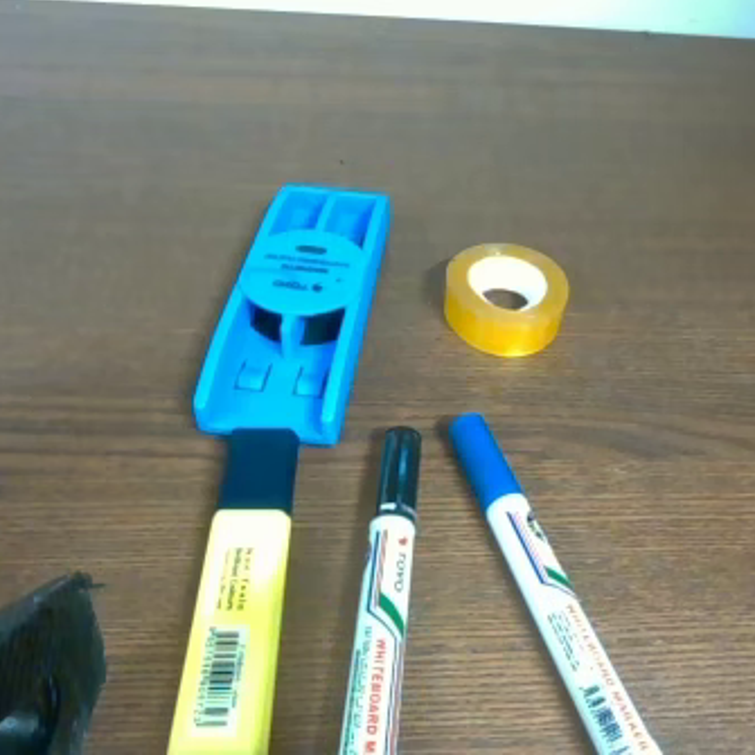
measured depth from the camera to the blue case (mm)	288
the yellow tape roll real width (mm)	51
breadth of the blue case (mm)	55
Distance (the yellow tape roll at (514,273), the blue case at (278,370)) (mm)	116
